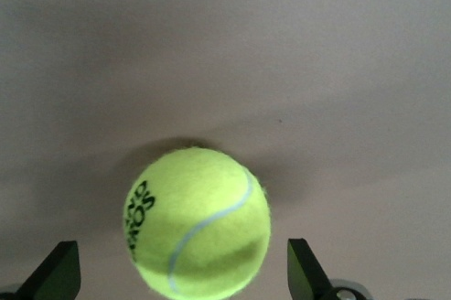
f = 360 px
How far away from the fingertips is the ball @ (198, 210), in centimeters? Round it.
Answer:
Estimated at 4 cm.
